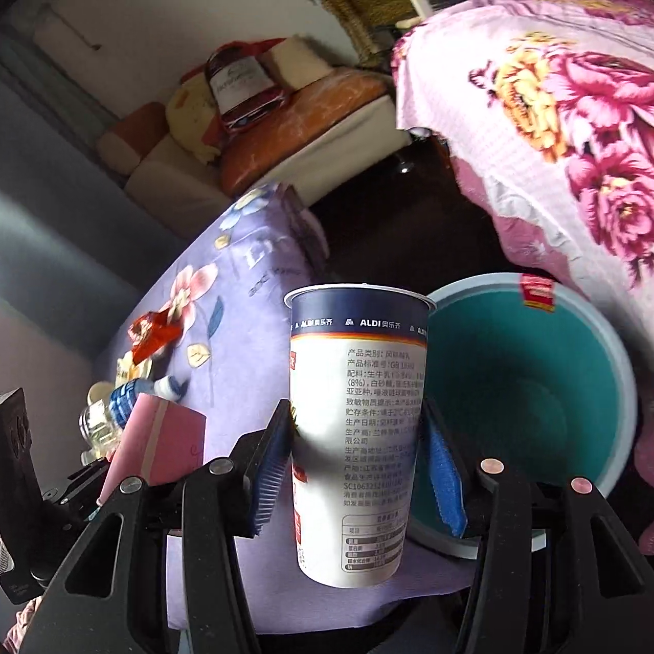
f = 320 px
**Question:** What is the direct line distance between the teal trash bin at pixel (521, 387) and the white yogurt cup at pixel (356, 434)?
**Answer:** 36.6cm

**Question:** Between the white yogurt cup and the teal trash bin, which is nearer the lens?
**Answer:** The white yogurt cup

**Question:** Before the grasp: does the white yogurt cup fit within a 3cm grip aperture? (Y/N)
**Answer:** N

